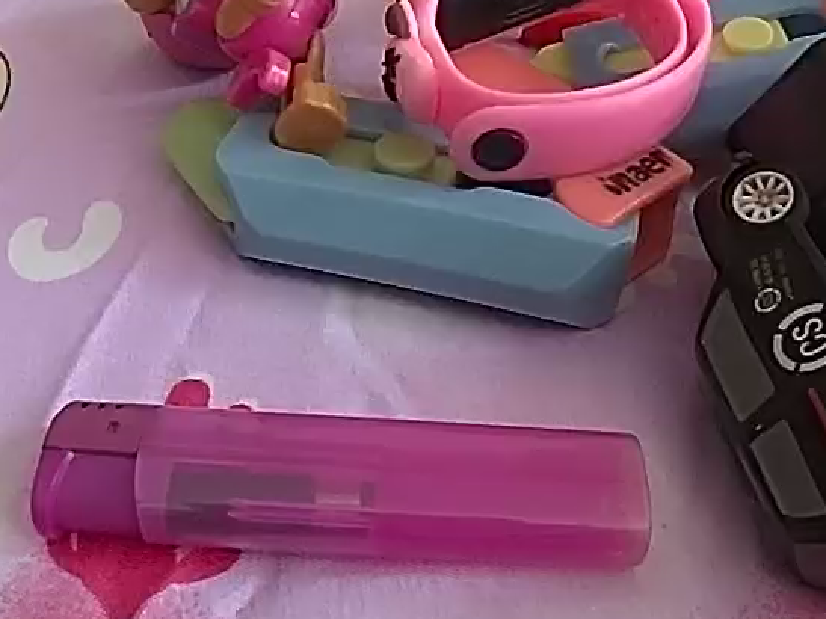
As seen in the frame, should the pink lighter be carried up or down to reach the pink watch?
up

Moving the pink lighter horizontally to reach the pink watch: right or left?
right

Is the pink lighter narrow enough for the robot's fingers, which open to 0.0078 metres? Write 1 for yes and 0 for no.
0

